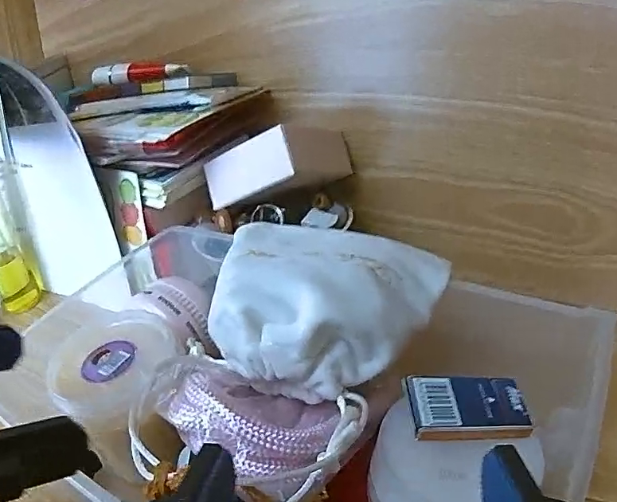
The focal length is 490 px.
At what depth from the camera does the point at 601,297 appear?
0.952 feet

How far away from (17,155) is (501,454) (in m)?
0.407

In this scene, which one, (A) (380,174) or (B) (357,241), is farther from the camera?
(A) (380,174)

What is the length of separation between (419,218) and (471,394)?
7.28 inches

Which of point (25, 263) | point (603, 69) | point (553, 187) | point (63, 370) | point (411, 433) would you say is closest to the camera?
point (411, 433)

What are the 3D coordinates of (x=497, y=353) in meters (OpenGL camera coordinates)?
(0.087, -0.046, -0.213)

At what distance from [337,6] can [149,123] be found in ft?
0.469

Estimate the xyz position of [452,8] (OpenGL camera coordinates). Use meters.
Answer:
(0.082, 0.151, -0.265)

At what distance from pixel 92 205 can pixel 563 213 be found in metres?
0.312

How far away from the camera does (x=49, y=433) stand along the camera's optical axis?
0.113 m

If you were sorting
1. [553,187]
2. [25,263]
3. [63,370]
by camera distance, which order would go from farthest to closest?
1. [25,263]
2. [553,187]
3. [63,370]

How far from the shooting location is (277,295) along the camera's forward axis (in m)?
0.186

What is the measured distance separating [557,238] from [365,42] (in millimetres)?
180

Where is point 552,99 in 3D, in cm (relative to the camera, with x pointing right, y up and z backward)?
(14.1, 9.6, -25.9)

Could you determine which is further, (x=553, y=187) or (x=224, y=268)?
(x=553, y=187)

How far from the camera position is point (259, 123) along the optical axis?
1.217 ft

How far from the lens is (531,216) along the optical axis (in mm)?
298

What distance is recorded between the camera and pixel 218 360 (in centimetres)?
19.9

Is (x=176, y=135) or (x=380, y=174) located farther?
(x=380, y=174)

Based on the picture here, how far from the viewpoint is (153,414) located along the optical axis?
0.616 feet

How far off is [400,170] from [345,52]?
9.0 cm

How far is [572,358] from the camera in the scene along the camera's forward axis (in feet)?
0.620

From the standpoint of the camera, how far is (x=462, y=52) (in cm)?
27.5
